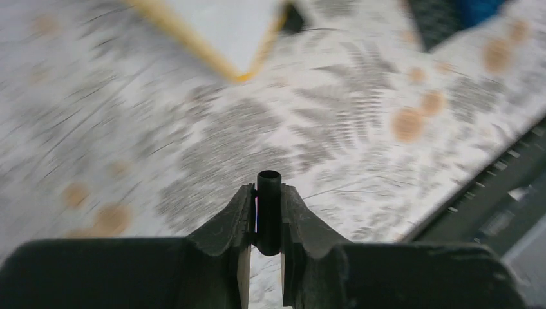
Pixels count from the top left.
Give me the range from the camera to the spot at pixel column 216, row 166. Use cm. Roughly is fine. Digits only.
=> 28
Check if the spot at pixel column 263, row 34 is closer to camera than the spot at pixel column 439, row 225.
=> yep
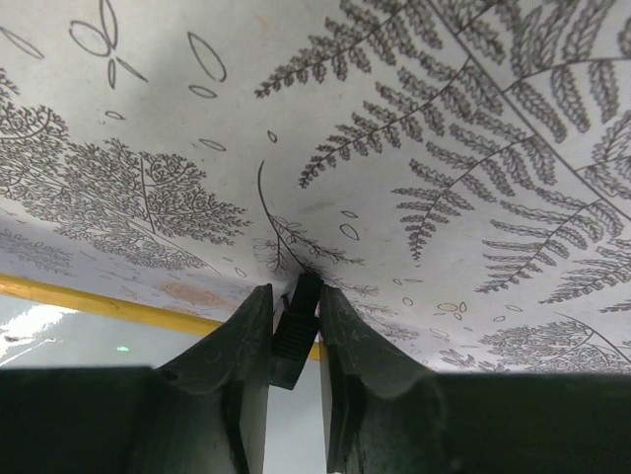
Give me the range from the camera to the spot at pixel column 539, row 253. Use cm. Roughly is fine. Digits only.
=> 11
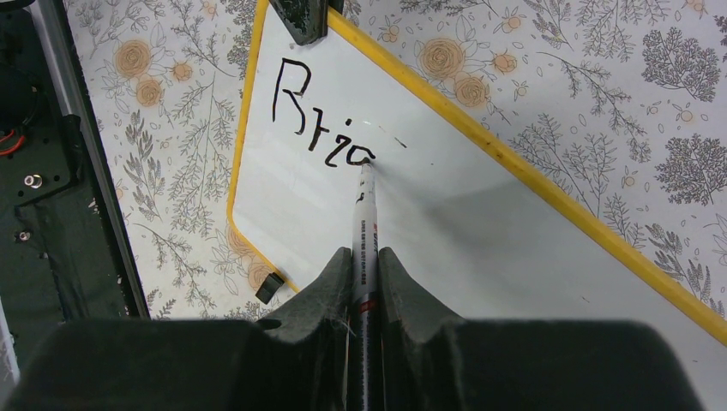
Give me the range from the camera to the spot at pixel column 598, row 68. Use cm. Roughly is fine. Digits only.
=> 32
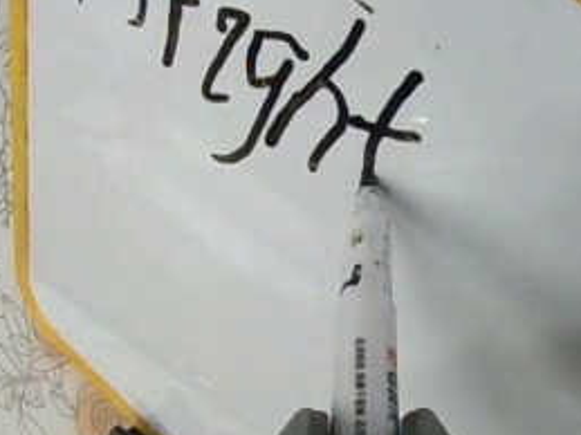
Give me the range from the camera to the spot at pixel column 144, row 245. Use cm. Roughly is fine. Digits only.
=> 26
